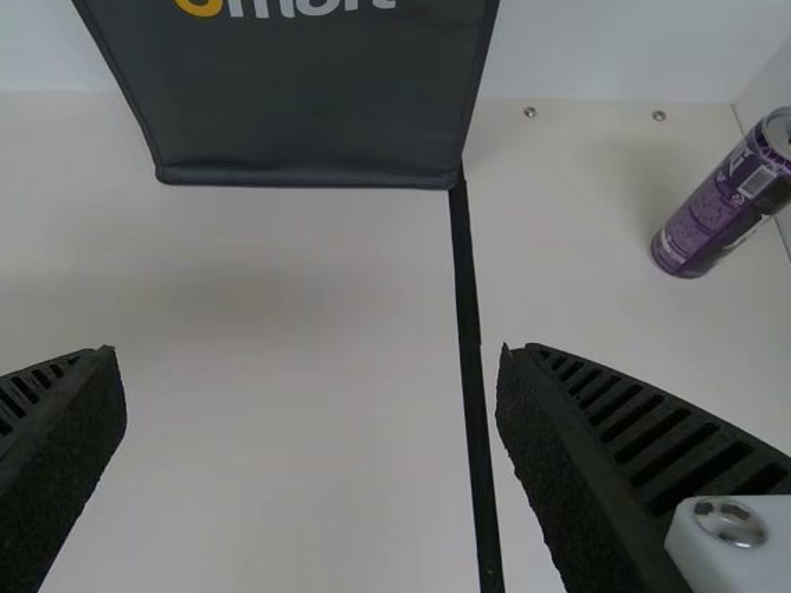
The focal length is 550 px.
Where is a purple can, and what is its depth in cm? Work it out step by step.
Pixel: (724, 199)
Endpoints: (711, 173), (763, 220)
Apparent size = √((763 - 711)² + (220 - 173)²) = 70 px
Actual size ≈ 5.1 cm
Distance from the camera = focal length · actual size / apparent size = 550 · 5.1 / 70 = 40.1 cm
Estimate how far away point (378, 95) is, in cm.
45.2
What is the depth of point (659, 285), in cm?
50.0
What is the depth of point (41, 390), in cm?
9.4
